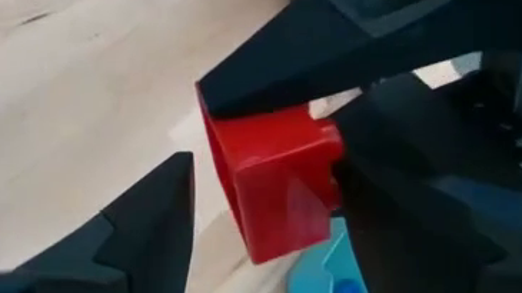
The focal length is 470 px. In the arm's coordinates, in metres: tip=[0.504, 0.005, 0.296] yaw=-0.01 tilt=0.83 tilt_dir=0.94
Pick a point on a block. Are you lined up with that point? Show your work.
Block: pixel (273, 180)
Spot straight below the gripper: (261, 181)
Gap right in the image: about -0.003 m
Gap up in the image: about -0.001 m
Image right, in the arm's axes = (cos(yaw), sin(yaw)) = (cos(-0.01), sin(-0.01)) = (1.000, -0.010)
Image up, in the arm's axes = (-sin(yaw), cos(yaw)) = (0.010, 1.000)
Move = gap right * image right + gap up * image up = -0.003 * (1.000, -0.010) + (-0.001) * (0.010, 1.000) = (-0.003, -0.001) m
New position = tip + move = (0.504, 0.005) + (-0.003, -0.001) = (0.501, 0.004) m
Length of the move = sqrt((-0.003)^2 + (-0.001)^2) = 0.003 m
Lined up (within 0.02 m)? 0.003 < 0.02, so yes
